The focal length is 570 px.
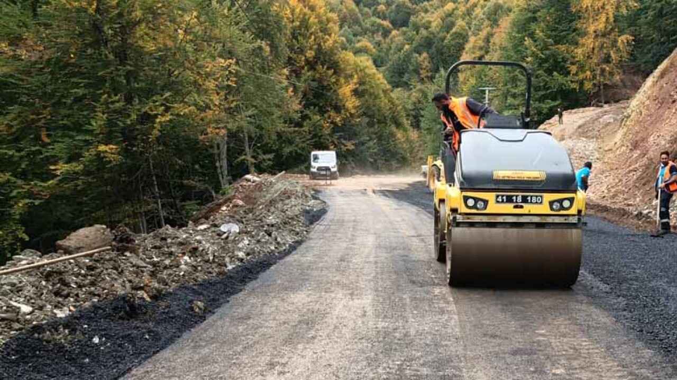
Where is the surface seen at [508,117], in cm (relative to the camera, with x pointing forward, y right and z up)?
(900, 269, 114)

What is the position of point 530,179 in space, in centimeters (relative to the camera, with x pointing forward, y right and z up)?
(748, 253, 14)

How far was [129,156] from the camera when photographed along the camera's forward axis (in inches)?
692

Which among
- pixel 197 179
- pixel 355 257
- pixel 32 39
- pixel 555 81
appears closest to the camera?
pixel 355 257

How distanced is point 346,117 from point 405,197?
30733 mm

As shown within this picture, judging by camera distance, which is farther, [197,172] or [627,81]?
[627,81]

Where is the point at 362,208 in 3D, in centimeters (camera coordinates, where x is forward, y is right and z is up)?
(2214, 92, -71)

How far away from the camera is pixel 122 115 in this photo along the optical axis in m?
16.4

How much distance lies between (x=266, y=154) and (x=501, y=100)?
1021 inches

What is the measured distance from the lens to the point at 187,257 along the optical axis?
361 inches

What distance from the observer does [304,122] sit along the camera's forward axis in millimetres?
54281

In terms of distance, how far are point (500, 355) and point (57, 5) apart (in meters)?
15.2

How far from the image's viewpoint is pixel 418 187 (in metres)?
36.5

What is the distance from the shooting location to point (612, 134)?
1288 inches

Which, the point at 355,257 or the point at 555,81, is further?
the point at 555,81

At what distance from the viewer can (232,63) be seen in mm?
24797

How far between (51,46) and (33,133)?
8.59 ft

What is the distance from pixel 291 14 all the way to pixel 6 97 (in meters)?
39.4

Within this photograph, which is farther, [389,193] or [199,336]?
[389,193]

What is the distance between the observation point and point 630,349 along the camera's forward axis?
5441mm

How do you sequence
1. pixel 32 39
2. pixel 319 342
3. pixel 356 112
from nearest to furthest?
pixel 319 342 < pixel 32 39 < pixel 356 112

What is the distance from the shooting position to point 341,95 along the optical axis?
185 ft

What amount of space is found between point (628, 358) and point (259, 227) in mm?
8814
